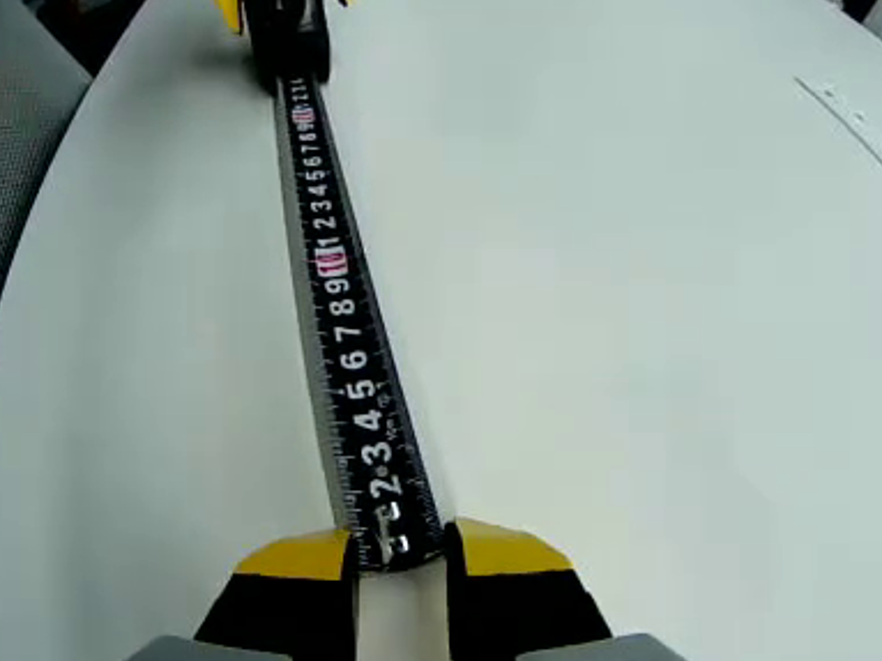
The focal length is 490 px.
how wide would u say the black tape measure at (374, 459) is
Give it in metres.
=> 0.025 m
